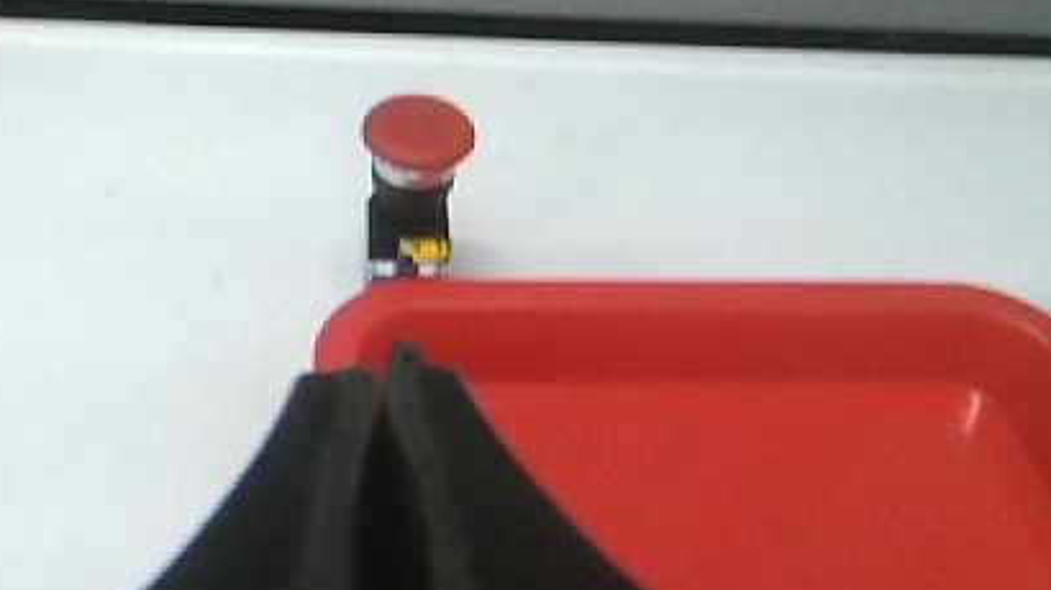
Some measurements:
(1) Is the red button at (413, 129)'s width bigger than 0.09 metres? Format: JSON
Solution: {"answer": false}
